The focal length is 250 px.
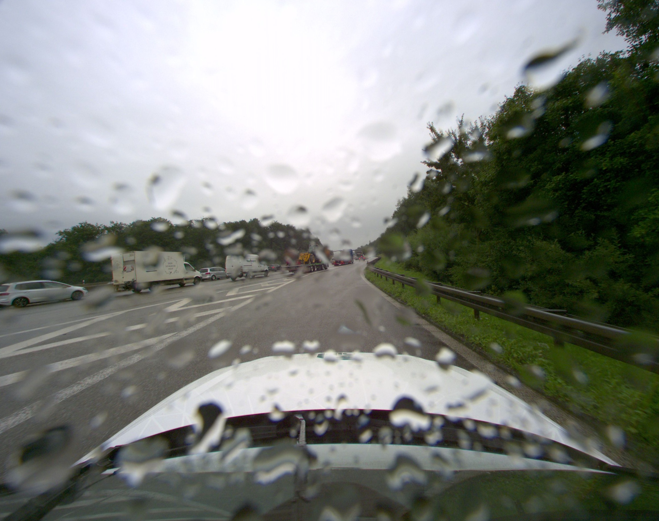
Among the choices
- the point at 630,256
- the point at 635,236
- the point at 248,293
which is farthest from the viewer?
the point at 248,293

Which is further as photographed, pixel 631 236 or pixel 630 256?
pixel 630 256

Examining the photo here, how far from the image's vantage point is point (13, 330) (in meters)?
7.08

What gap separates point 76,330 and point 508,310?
31.6 feet

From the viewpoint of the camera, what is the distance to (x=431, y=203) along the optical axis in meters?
18.3

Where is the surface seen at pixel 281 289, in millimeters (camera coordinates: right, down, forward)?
(-2845, 1627, 13393)

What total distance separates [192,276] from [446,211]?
886 inches

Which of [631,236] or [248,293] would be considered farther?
[248,293]

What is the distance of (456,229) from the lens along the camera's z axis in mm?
19817

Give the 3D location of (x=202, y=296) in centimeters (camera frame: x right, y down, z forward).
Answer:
(-637, 179, 1193)

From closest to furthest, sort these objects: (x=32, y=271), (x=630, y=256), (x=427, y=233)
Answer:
(x=630, y=256)
(x=427, y=233)
(x=32, y=271)

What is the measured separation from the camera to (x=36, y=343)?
5.17 metres

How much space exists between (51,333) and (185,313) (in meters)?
2.82

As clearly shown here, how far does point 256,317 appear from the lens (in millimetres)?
6629

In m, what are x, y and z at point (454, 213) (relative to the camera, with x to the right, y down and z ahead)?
(8.08, -2.98, 16.48)

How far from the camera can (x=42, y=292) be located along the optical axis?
16012 mm

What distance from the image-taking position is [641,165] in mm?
5977

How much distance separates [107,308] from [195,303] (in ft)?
12.8

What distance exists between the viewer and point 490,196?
10391 mm

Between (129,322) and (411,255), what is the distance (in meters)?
21.6

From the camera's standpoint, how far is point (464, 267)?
557 inches

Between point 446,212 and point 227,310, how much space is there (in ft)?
51.6

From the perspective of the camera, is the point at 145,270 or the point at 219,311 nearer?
the point at 219,311
